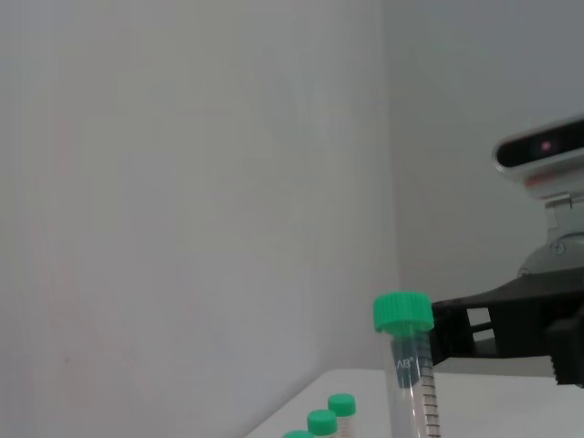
Question: distance the surface at (265, 148) and the surface at (420, 141)
(in inches) Tell me briefly.
Answer: roughly 15.6 inches

Question: Along the viewing direction, how far away is the surface at (265, 148) in inches? Tell me briefly.
Answer: Looks like 26.8 inches.

Question: What depth would a depth sensor at the camera report for the surface at (72, 115) in inches? Tell me briefly.
Answer: About 17.7 inches from the camera.

Question: What's the z-distance of the surface at (275, 164) from the camera in inches? Answer in a sentence.
Answer: That's 27.4 inches.

Question: What distance separates the surface at (422, 26) from the camera in inches? Tell me briefly.
Answer: Depth: 37.9 inches.

Question: I need the actual distance from the surface at (422, 26) to the surface at (125, 270), not the on-screen one. (in inches) Tell me briefly.
Answer: Straight line: 28.1 inches.

Question: I'd like to know the distance between the surface at (72, 115) and the surface at (370, 165). (in inches) Tell me briefly.
Answer: Just about 23.0 inches.

Question: Please tell me the depth of the surface at (370, 165) as seen from the camera. (in inches) Answer in a sentence.
Answer: It's roughly 37.1 inches from the lens.

